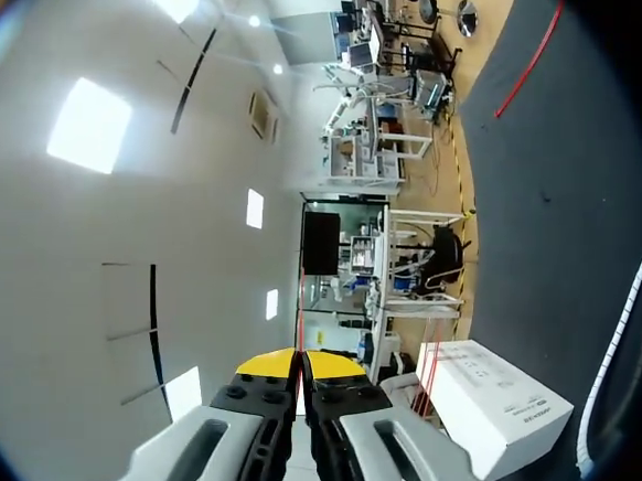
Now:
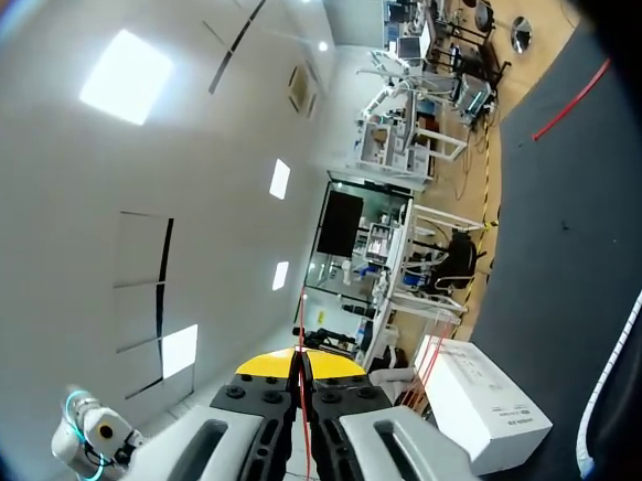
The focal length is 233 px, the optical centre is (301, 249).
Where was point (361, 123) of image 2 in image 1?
[325, 139]
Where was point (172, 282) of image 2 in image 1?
[164, 327]
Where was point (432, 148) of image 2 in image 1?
[399, 150]
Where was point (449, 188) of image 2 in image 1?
[422, 186]
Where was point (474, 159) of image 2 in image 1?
[442, 152]
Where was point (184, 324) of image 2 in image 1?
[185, 368]
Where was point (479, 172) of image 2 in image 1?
[449, 164]
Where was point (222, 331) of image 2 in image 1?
[223, 369]
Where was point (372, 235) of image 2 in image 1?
[354, 248]
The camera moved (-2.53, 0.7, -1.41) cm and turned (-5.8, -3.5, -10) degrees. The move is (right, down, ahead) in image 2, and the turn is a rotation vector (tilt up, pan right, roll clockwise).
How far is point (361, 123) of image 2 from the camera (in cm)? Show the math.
Same point in image 1: (325, 139)
Lens distortion: too large to triangulate
Depth ≈ 426.6 cm
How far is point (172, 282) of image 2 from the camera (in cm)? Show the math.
Same point in image 1: (164, 327)
Lens distortion: too large to triangulate
Depth ≈ 203.1 cm
